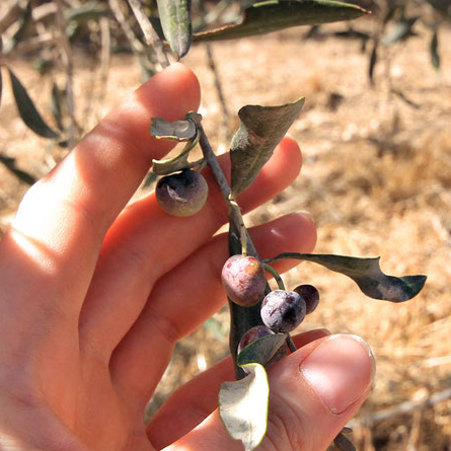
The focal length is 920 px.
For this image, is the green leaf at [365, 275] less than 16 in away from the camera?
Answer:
Yes
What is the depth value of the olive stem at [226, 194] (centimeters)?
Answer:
I'd estimate 21.1 cm.
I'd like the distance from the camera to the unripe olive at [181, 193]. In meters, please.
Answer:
The depth is 0.214 m.
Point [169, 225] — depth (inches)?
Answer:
I'd estimate 10.7 in.
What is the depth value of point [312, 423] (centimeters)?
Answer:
Close to 20.6 cm.
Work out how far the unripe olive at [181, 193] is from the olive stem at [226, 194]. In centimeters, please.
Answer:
Straight line: 1.1 cm.
